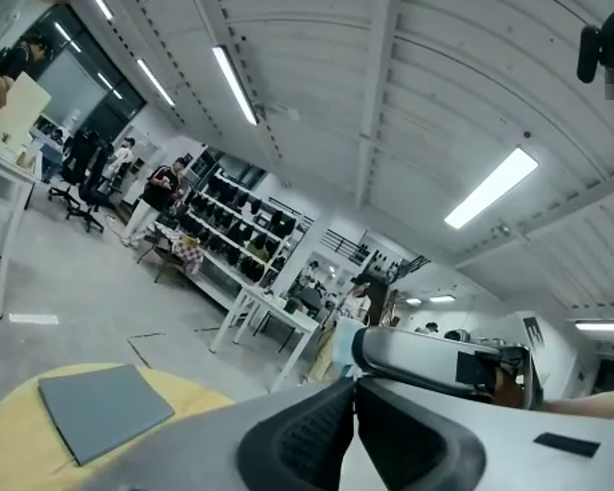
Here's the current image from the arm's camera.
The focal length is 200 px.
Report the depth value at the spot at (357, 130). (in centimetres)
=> about 232.6 cm
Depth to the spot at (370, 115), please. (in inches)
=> about 69.6 in
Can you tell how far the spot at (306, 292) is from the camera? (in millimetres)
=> about 3766 mm
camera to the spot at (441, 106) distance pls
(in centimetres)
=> about 136.7 cm
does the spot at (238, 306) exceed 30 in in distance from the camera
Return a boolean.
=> true
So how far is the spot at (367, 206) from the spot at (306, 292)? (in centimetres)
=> about 200.5 cm
